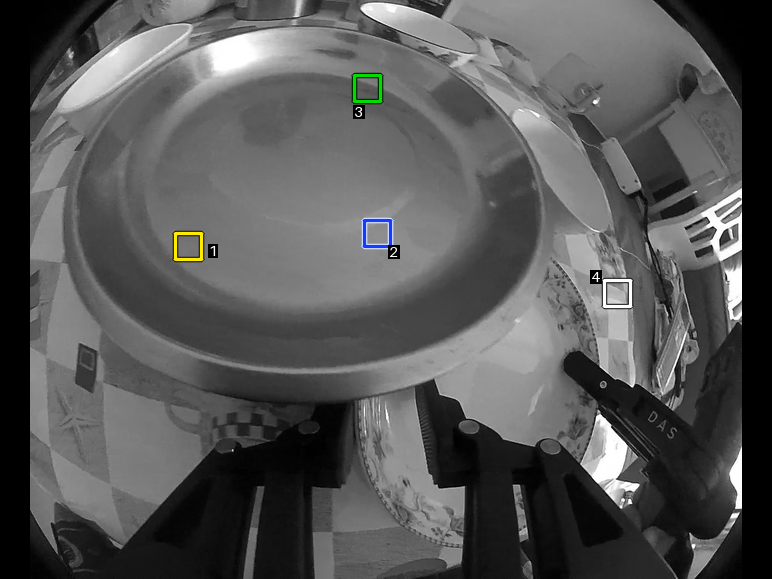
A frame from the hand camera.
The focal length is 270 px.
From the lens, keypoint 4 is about 234 millimeters away.
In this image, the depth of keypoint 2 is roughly 119 millimeters.
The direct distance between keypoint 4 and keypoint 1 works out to 381 millimeters.
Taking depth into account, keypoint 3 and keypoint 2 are 122 millimeters apart.
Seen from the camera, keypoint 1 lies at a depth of 86 millimeters.
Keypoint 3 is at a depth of 146 millimeters.
